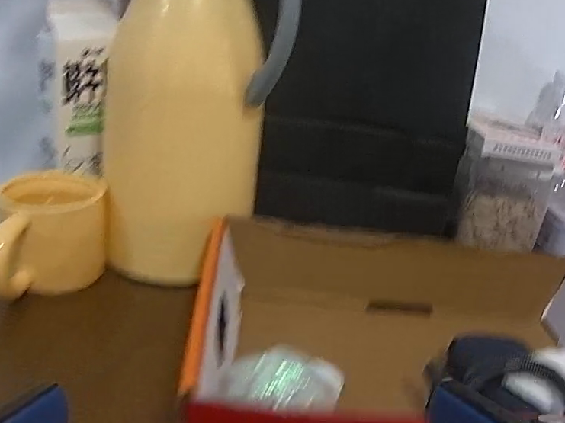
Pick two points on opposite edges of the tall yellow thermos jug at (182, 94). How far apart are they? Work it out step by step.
True size: about 13.0 cm
Edge pixels: (108, 76), (262, 115)
Size in pixels = sqrt((262 - 108)^2 + (115 - 76)^2) = 159 px
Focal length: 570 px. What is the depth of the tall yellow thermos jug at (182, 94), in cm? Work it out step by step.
Depth = focal length * true size / size in pixels = 570 * 13.0 / 159 = 46.6 cm
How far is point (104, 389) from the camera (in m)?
0.356
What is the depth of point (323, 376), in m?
0.316
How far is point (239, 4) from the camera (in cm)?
42.9
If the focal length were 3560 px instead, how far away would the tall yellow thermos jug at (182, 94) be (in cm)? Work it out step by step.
Depth = focal length * true size / size in pixels = 3560 * 13.0 / 159 = 291.1 cm
